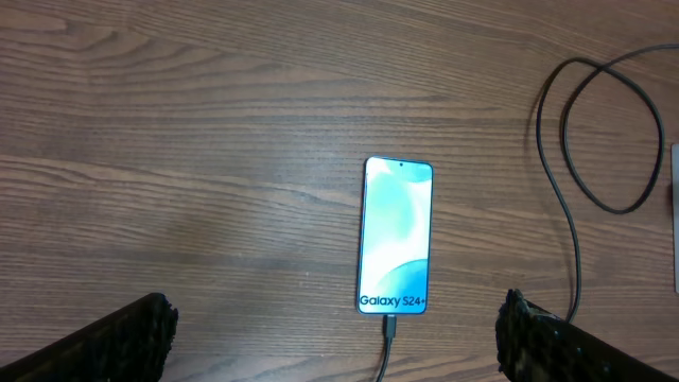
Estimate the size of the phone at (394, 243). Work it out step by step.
Physical size ≈ 15.7 cm
Opposite edges: (391, 313), (399, 159)
Size in the image = √((399 - 391)² + (313 - 159)²) = 154 px
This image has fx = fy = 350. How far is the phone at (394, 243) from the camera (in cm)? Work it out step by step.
Distance from the camera = focal length × physical size / size in the image = 350 × 15.7 / 154 = 35.7 cm
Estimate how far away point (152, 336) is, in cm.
8.6
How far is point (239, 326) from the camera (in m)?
0.316
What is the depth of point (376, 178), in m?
0.351
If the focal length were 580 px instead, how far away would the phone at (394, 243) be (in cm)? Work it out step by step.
Distance from the camera = focal length × physical size / size in the image = 580 × 15.7 / 154 = 59.1 cm
